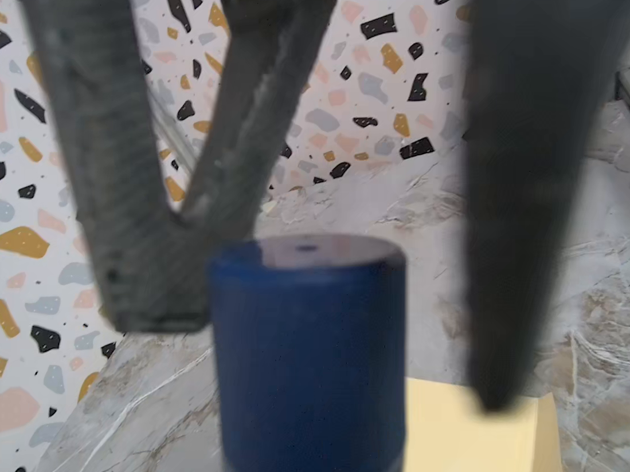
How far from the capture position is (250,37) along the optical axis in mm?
82

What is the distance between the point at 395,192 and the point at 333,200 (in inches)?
4.33

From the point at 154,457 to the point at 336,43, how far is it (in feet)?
1.926

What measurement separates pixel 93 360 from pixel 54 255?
0.516 feet

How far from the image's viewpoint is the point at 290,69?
0.263ft

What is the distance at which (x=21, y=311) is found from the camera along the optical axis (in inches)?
20.57

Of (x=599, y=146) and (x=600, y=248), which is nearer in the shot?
(x=600, y=248)

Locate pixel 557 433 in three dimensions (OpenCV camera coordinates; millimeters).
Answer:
(169, 129, 253)

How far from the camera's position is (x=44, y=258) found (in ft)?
1.837

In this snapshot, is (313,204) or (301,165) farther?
(301,165)

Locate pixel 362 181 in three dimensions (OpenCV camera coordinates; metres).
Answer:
(0.077, -0.078, 0.631)

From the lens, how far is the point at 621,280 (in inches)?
12.41

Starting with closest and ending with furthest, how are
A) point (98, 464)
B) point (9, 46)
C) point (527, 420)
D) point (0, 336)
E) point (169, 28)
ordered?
point (527, 420), point (98, 464), point (0, 336), point (9, 46), point (169, 28)

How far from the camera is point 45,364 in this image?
532 mm

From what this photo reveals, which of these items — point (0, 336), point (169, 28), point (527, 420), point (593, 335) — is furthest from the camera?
point (169, 28)

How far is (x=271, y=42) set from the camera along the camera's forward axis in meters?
0.080

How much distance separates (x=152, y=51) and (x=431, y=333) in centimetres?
65.8

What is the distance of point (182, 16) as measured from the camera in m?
0.665

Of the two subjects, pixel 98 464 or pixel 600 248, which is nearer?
pixel 600 248

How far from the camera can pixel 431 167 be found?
575mm

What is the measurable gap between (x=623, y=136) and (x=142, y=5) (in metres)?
0.720

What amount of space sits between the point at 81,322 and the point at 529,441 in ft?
1.976

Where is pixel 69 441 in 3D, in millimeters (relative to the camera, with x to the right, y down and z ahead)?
(-313, 246, 478)
